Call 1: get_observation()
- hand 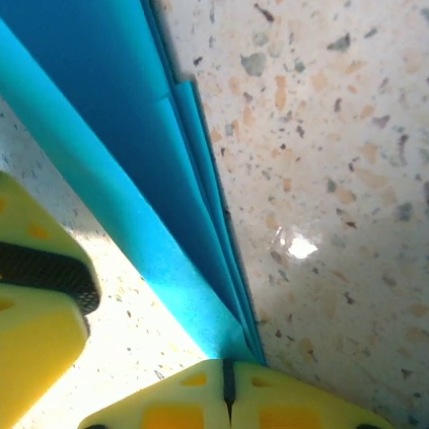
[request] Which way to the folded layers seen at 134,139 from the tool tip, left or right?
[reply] left
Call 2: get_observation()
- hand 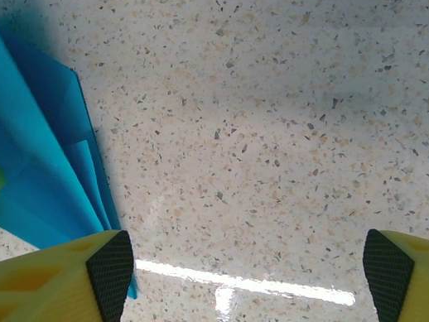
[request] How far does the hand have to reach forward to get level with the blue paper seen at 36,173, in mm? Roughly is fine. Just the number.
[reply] 93
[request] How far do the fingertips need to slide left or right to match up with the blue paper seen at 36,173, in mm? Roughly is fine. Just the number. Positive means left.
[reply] 128
